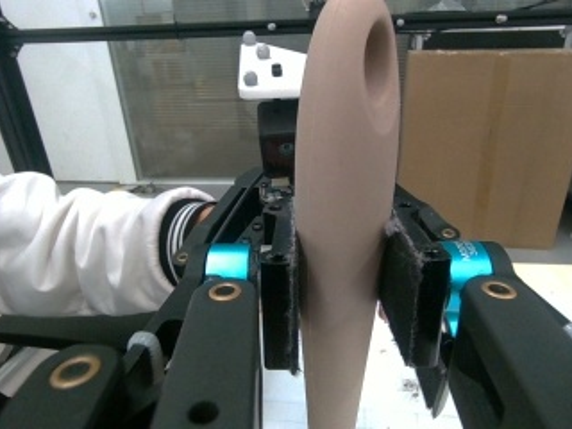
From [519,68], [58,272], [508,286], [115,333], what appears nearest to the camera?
[508,286]

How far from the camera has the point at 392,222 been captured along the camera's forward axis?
0.10 m

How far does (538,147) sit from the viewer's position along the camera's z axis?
1.60 metres

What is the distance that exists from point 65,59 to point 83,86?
18.3 cm

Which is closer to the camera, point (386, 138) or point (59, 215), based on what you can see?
point (386, 138)

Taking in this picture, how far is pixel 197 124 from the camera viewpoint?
8.519ft

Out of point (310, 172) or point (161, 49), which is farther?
point (161, 49)

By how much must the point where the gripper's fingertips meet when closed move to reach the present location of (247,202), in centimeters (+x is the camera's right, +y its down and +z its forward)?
(-2.9, -1.1, 6.4)

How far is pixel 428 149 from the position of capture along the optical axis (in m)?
1.71

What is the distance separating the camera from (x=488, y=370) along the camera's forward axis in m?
0.06

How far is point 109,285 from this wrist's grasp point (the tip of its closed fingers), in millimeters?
293

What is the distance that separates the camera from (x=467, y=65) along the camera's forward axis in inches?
60.86

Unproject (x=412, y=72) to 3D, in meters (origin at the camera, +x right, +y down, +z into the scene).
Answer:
(0.529, -0.596, 1.608)

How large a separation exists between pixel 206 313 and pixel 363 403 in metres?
0.36

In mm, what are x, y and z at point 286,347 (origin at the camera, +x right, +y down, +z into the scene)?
(0, 29, 84)

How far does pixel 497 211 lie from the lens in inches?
68.55

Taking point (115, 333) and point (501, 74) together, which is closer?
point (115, 333)

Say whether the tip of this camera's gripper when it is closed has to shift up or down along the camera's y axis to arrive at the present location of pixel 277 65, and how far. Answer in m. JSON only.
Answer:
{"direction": "up", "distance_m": 0.067}

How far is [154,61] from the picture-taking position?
8.102 ft

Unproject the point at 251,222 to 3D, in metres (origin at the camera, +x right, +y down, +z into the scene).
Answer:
(-0.015, 0.004, 0.173)

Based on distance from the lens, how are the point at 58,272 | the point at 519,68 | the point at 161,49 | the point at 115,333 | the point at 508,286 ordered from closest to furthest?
the point at 508,286 < the point at 58,272 < the point at 115,333 < the point at 519,68 < the point at 161,49

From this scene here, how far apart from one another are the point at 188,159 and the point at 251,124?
0.52 meters

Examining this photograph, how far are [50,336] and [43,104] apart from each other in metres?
2.69

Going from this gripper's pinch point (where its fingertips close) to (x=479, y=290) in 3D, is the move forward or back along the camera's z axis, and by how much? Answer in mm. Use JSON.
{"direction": "back", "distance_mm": 44}

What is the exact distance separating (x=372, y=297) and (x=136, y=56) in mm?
2755

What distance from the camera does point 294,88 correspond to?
0.476 feet

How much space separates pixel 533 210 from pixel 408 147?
0.63 m
